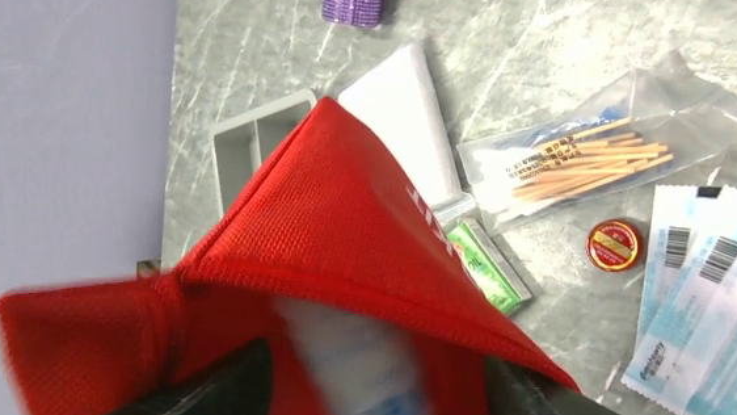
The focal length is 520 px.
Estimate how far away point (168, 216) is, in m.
0.58
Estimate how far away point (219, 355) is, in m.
0.13
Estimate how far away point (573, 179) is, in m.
0.25
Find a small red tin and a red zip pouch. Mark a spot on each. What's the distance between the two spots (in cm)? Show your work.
Small red tin: pixel (614, 242), depth ≈ 24.9 cm
Red zip pouch: pixel (331, 227), depth ≈ 12.0 cm
Offset in the image plane ≈ 12.1 cm
Depth offset = 24.9 − 12.0 = 12.9 cm
Total distance = √(offset in the image plane² + depth offset²) = √(12.1² + 12.9²) = 17.7 cm
